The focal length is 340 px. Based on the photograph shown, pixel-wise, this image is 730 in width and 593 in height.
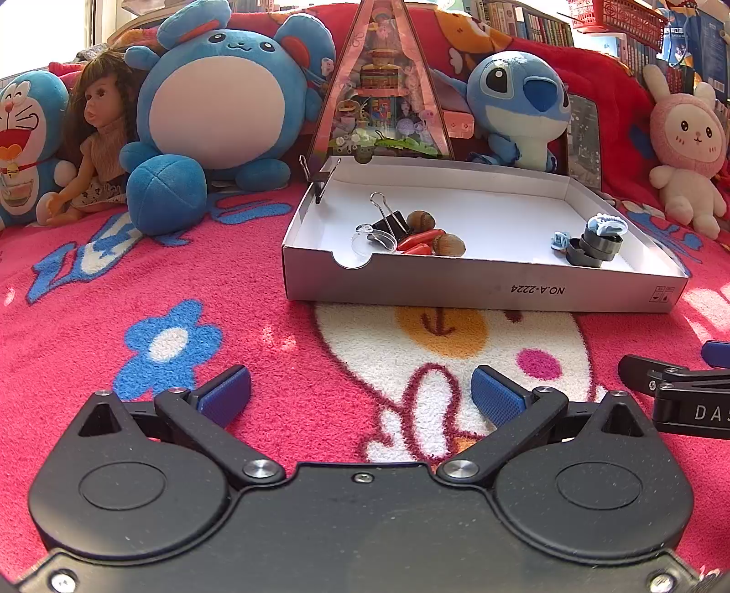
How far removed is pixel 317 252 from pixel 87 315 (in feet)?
0.544

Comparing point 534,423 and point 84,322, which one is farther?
point 84,322

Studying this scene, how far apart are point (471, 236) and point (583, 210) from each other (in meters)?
0.182

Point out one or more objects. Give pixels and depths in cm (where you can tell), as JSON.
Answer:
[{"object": "clear round lens", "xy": [374, 240]}, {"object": "shallow white cardboard tray", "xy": [479, 285], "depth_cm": 18.2}, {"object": "black binder clip", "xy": [393, 221], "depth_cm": 24.9}, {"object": "triangular miniature house", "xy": [381, 87], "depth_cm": 33.9}, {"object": "doll", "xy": [98, 137], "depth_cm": 30.6}]

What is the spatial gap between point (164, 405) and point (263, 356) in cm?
8.2

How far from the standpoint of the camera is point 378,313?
18.8cm

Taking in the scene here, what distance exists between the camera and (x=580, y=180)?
42.7cm

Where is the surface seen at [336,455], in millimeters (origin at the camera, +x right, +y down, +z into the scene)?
(-10, 65, 120)

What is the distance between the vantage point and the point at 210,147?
1.008 ft

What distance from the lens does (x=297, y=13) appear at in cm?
34.1

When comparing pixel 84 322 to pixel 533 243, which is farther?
pixel 533 243

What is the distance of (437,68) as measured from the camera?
398mm

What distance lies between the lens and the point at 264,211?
301mm

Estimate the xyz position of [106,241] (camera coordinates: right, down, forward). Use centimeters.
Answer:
(-23.8, -4.3, 25.0)

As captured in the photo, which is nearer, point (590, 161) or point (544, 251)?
point (544, 251)

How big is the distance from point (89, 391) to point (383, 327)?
6.49 inches

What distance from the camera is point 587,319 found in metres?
0.188

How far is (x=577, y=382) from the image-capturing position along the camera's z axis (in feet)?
0.483
